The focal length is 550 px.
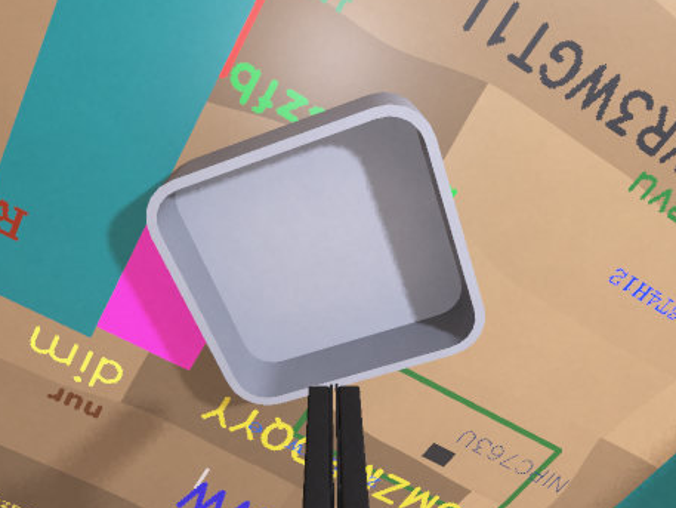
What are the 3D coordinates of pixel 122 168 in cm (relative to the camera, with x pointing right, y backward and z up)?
(-8.7, -22.0, 3.5)

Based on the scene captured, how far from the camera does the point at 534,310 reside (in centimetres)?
24.7

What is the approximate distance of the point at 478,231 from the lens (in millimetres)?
232

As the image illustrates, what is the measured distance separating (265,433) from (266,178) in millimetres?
133

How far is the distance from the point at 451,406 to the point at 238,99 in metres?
0.17

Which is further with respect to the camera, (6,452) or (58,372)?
(6,452)

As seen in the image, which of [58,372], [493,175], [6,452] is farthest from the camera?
[6,452]

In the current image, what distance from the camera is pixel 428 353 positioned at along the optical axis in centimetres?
22.3

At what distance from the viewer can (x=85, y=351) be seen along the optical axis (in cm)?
25.6

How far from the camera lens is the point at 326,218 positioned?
226mm

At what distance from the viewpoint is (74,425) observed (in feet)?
0.90

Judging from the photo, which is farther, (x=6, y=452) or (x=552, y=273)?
(x=6, y=452)

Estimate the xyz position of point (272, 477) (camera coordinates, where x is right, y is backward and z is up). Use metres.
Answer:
(-0.034, -0.288, -0.117)

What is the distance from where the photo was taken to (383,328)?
0.25m

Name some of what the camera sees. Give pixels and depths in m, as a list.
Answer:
- tray (321, 251): 0.232 m

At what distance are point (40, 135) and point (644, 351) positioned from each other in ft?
0.90

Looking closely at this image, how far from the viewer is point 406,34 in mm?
200

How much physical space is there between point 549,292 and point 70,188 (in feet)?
0.68
